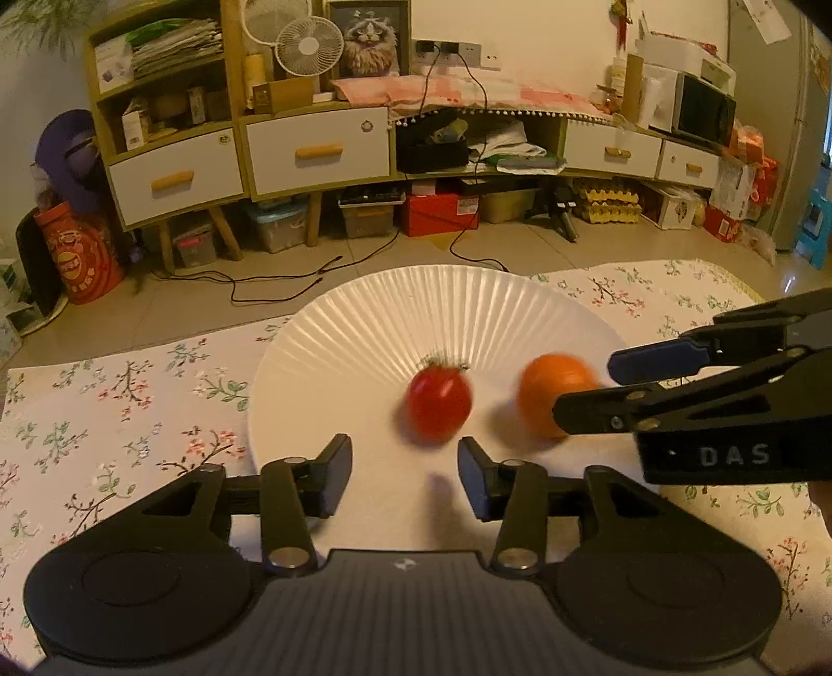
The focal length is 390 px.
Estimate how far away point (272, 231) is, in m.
0.993
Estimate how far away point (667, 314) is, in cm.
28.0
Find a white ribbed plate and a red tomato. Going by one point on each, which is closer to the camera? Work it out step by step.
White ribbed plate: at (339, 367), depth ≈ 21.2 cm
Red tomato: at (437, 404), depth ≈ 17.9 cm
Depths: 17.9 < 21.2
Closer to the camera: red tomato
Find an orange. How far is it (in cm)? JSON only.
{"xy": [550, 376], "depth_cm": 17.4}
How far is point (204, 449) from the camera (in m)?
0.195
